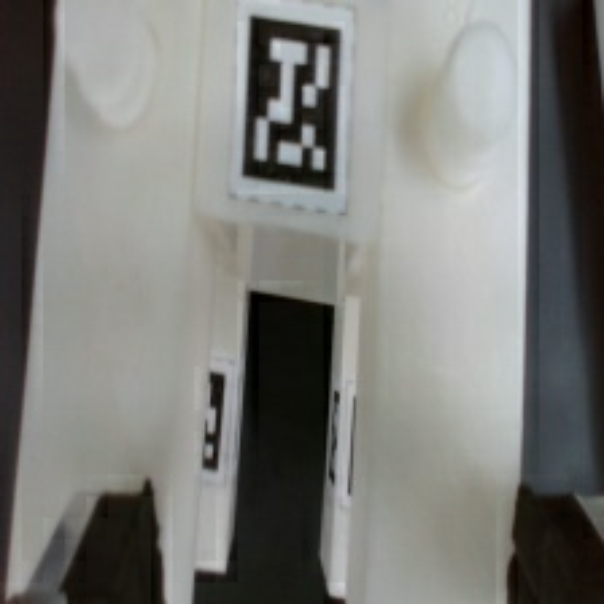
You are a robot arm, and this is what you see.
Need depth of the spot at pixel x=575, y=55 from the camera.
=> 0.182 meters
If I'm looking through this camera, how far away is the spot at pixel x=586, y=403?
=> 0.201 meters
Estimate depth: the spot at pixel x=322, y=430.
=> 0.209 meters
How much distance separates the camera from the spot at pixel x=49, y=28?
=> 0.183 meters
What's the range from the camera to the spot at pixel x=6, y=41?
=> 0.183 meters
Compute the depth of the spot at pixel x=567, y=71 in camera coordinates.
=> 0.183 meters
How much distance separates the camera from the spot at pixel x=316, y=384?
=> 0.206 meters
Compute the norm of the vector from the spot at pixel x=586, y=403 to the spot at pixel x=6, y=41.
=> 0.277 meters
